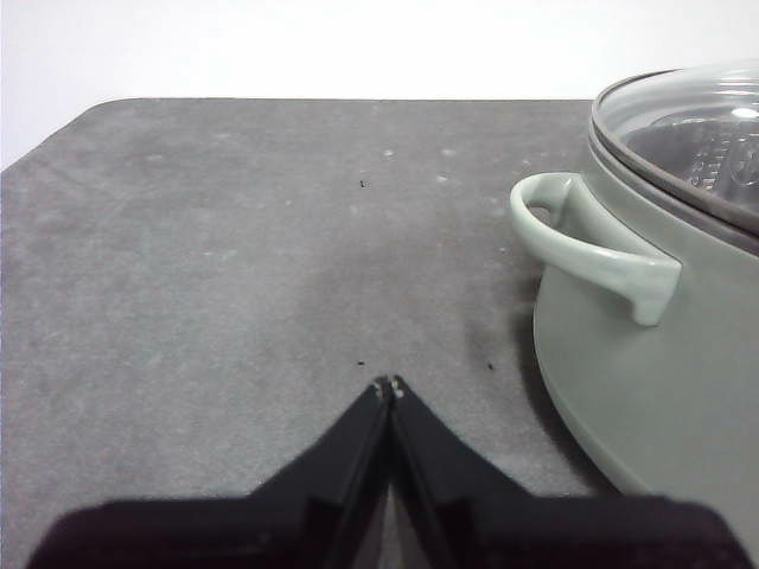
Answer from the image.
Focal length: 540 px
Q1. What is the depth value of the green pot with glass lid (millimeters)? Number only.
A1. 176

